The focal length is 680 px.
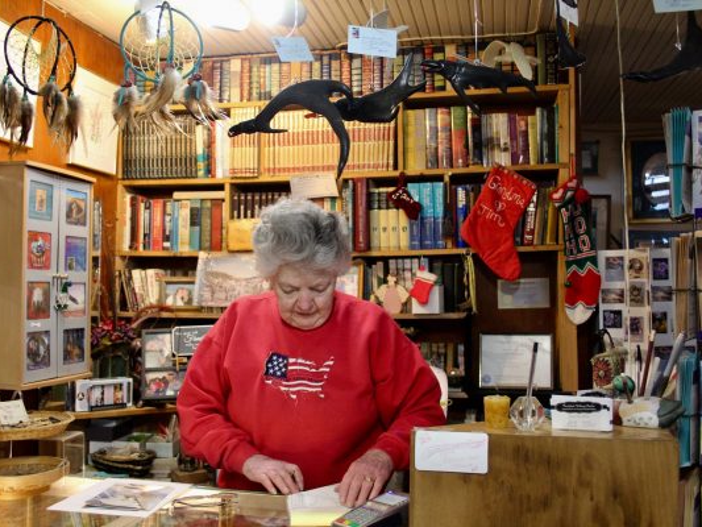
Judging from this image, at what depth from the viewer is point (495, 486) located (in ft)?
3.83

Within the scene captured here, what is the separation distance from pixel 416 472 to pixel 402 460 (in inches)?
20.5

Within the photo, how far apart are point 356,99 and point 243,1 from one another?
1140 mm

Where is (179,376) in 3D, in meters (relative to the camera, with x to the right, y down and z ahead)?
(-0.89, 0.59, 3.53)

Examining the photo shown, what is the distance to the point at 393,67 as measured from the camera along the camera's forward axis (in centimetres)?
392

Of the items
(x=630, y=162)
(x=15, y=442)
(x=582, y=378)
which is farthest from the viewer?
(x=630, y=162)

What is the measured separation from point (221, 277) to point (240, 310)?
2096mm

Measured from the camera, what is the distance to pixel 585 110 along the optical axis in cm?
562

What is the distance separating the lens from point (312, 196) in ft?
12.7

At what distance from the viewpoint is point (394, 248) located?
3.84 m

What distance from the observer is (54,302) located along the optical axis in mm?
2884

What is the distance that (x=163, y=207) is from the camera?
161 inches

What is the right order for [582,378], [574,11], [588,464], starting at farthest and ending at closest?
1. [582,378]
2. [574,11]
3. [588,464]

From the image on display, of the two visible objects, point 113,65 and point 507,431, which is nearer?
point 507,431

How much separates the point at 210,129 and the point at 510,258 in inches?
74.6

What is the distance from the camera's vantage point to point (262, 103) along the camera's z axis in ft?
13.0

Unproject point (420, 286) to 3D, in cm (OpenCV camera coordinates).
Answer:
(38, 13, 373)

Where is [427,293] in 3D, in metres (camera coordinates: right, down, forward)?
(0.42, 0.16, 3.72)

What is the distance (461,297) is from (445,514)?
8.84 feet

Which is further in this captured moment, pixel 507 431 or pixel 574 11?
pixel 574 11

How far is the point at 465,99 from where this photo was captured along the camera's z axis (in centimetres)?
238

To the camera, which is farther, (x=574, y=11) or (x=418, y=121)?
(x=418, y=121)

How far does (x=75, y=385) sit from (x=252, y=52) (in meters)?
2.18
